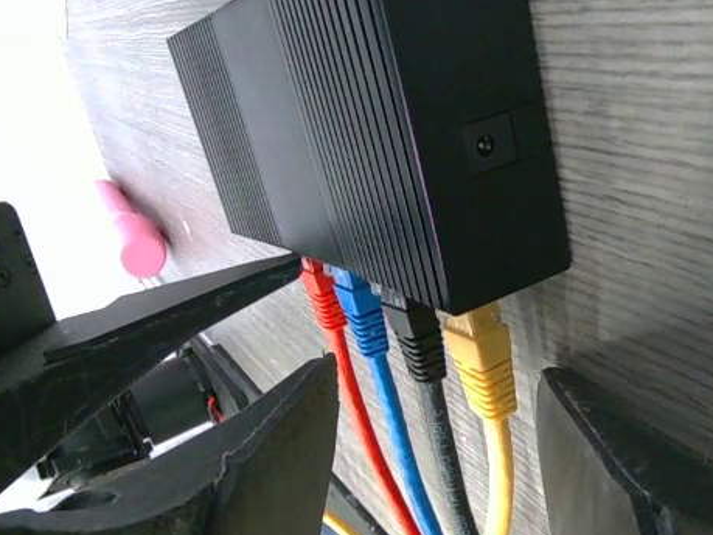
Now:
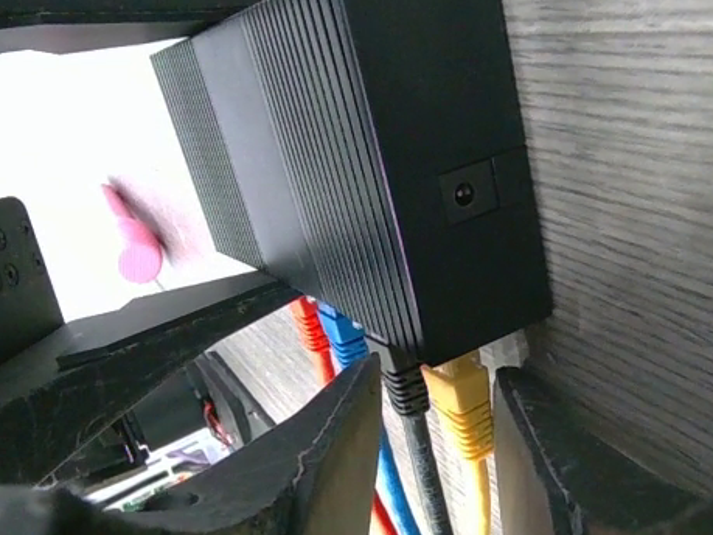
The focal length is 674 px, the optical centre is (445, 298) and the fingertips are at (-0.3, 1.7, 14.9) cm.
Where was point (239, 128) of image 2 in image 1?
[259, 103]
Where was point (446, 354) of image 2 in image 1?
[469, 306]
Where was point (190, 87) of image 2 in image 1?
[208, 67]
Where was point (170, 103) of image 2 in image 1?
[185, 86]
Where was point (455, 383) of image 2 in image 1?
[477, 340]
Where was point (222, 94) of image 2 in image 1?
[242, 69]
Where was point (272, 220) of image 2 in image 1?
[290, 196]
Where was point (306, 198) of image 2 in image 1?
[328, 166]
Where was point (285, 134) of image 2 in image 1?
[307, 103]
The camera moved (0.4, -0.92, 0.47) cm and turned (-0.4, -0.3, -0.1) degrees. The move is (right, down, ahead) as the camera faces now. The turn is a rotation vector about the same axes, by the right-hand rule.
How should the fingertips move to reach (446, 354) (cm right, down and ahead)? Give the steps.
Same point in image 1: (469, 306)
Lens distortion: small
Without the rotation = (469, 306) rotated by (0.4, 0.3, 0.1) degrees = (473, 301)
Disparity in y = 301 − 354 = -53 px
Pixels from centre = 301 − 298 = 3 px
Depth = (focal length × move down − pixels from centre × move ahead) ÷ disparity = (674 × (-0.92) − 3 × 0.47) ÷ (-53) = (-620.08 − 1.41) ÷ (-53) = -621.49 ÷ (-53) = 11.7 cm
Right of the camera = (x − centre x) × depth ÷ focal length = (446 − 445) × 11.7 ÷ 674 = 0.0 cm
Down from the camera = (y − centre y) × depth ÷ focal length = (354 − 298) × 11.7 ÷ 674 = 1.0 cm
Offset = (right, down, depth) − fingertips = (0.0, 1.0, 11.7) − (-0.3, 1.7, 14.9) = (0.3, -0.7, -3.2) cm
Would closing now pinch that exact spot? no
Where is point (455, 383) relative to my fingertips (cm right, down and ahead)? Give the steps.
Same point in image 1: (477, 340)
Lens distortion: small
Without the rotation = (477, 340) rotated by (0.4, 0.3, 0.1) degrees = (480, 335)
Disparity in y = 335 − 383 = -48 px
Pixels from centre = 335 − 298 = 37 px
Depth = (focal length × move down − pixels from centre × move ahead) ÷ disparity = (674 × (-0.92) − 37 × 0.47) ÷ (-48) = (-620.08 − 17.39) ÷ (-48) = -637.47 ÷ (-48) = 13.3 cm
Right of the camera = (x − centre x) × depth ÷ focal length = (455 − 445) × 13.3 ÷ 674 = 0.2 cm
Down from the camera = (y − centre y) × depth ÷ focal length = (383 − 298) × 13.3 ÷ 674 = 1.7 cm
Offset = (right, down, depth) − fingertips = (0.2, 1.7, 13.3) − (-0.3, 1.7, 14.9) = (0.5, 0.0, -1.6) cm
Would closing now pinch that exact spot? maybe
